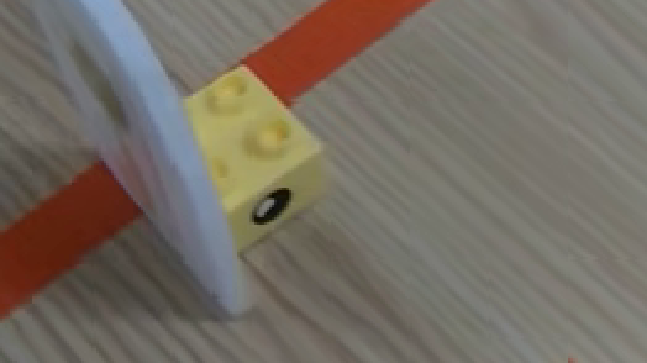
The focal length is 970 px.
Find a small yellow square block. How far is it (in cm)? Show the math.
Pixel: (265, 156)
Edges: (232, 72), (288, 220)
Apparent size = √((288 - 232)² + (220 - 72)²) = 158 px
Actual size ≈ 3.6 cm
Distance from the camera = focal length · actual size / apparent size = 970 · 3.6 / 158 = 22.1 cm
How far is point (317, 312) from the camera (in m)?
0.217
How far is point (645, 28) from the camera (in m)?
0.257
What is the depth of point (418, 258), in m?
0.224
